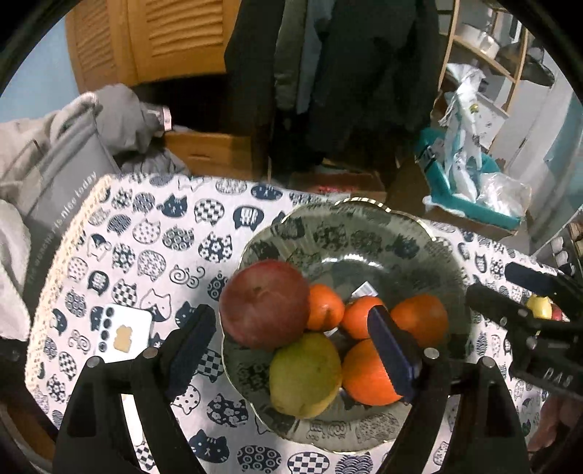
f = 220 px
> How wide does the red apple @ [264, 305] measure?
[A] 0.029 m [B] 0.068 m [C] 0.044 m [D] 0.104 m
B
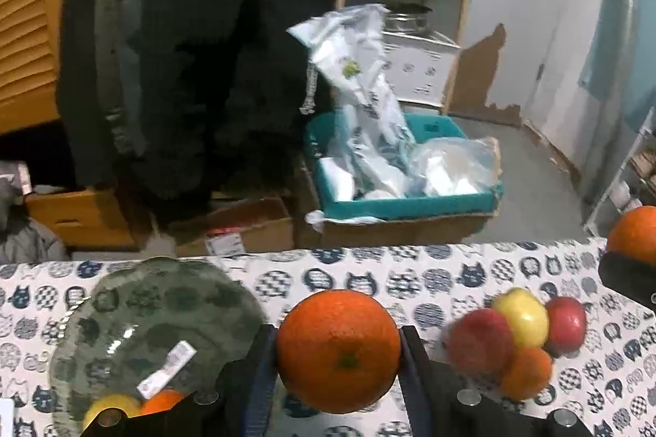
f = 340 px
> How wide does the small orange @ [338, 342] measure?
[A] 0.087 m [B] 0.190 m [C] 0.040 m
C
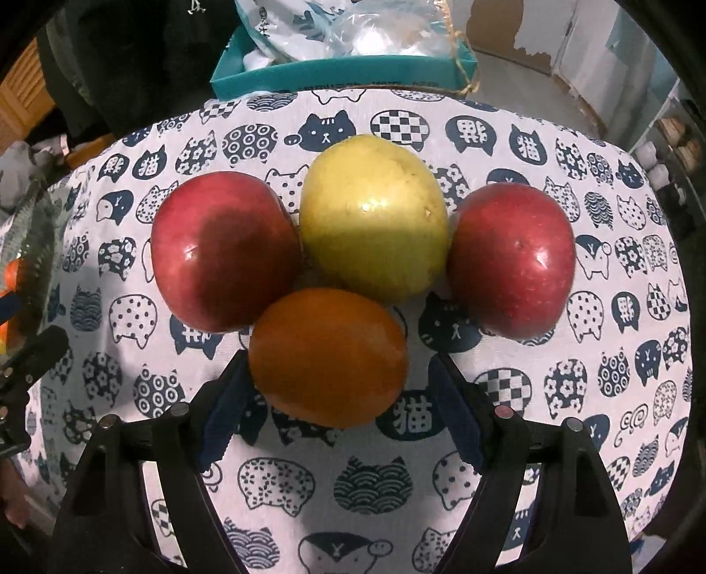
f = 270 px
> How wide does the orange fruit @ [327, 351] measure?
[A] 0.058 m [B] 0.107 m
A
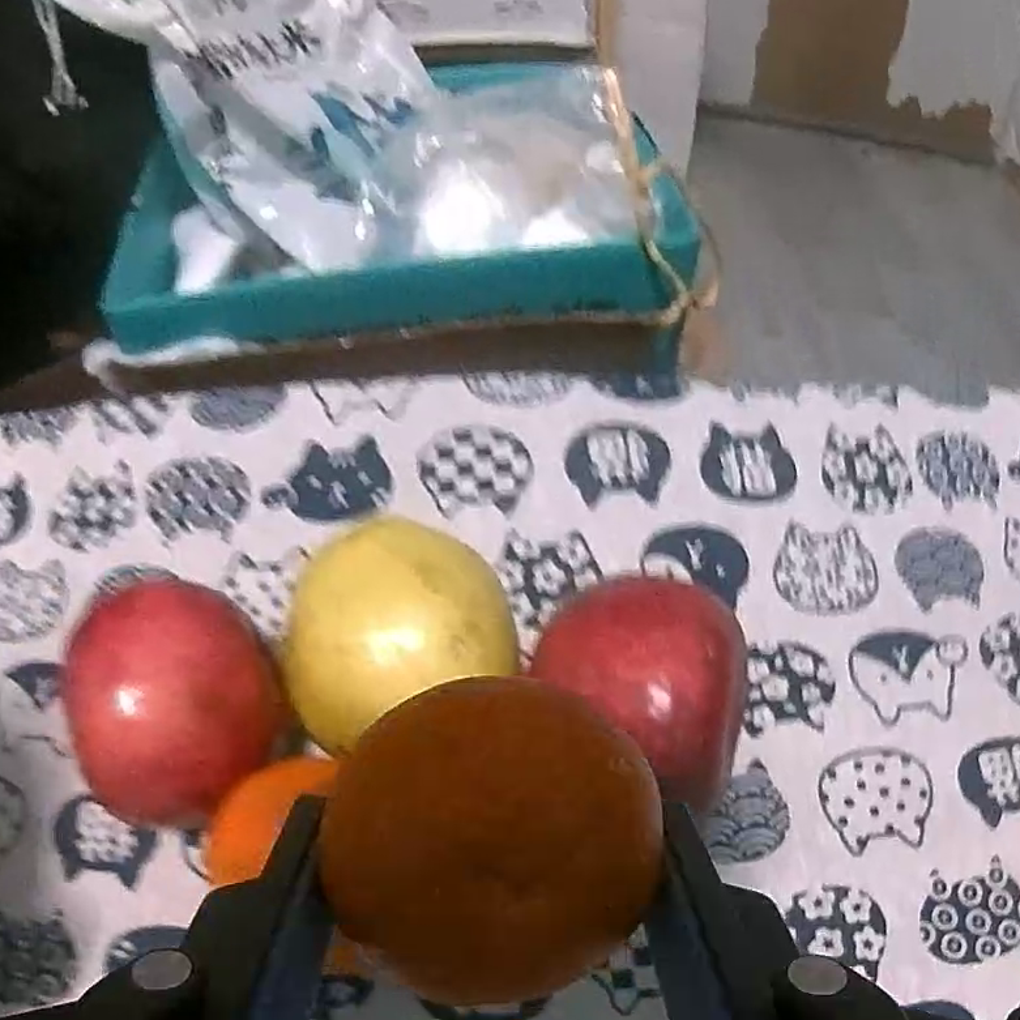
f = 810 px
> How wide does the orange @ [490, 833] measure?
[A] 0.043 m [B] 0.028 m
A
